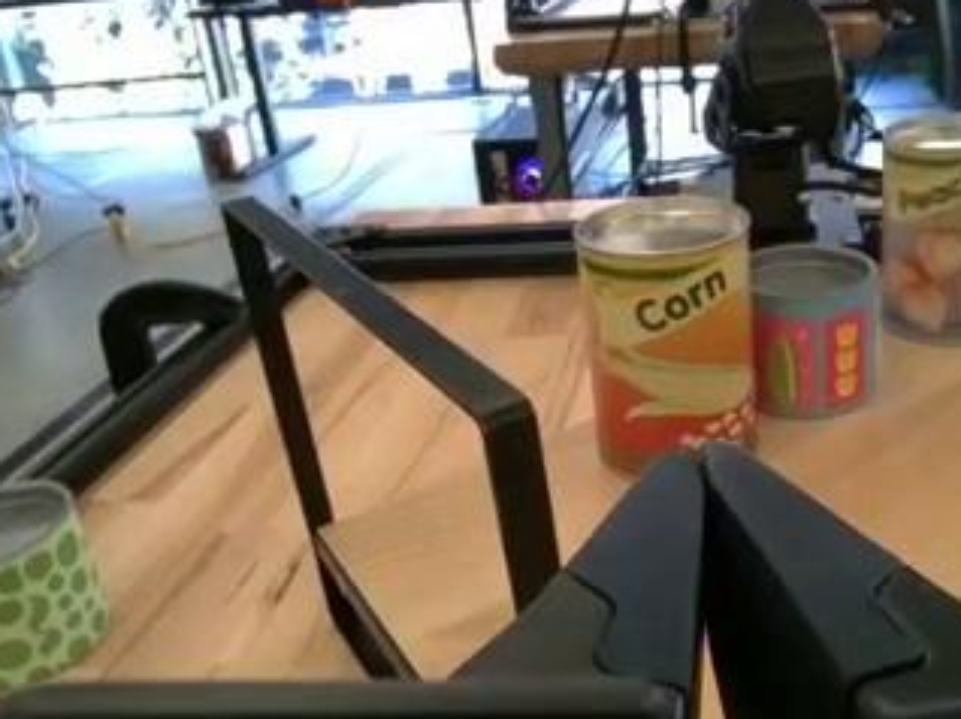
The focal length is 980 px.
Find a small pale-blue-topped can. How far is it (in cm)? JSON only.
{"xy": [811, 330], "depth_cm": 41.7}
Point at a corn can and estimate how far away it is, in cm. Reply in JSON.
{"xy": [660, 330], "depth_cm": 37.0}
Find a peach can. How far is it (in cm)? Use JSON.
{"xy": [956, 219], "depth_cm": 44.8}
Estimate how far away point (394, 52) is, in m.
4.112
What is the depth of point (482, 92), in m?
4.142
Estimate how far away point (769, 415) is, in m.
0.434
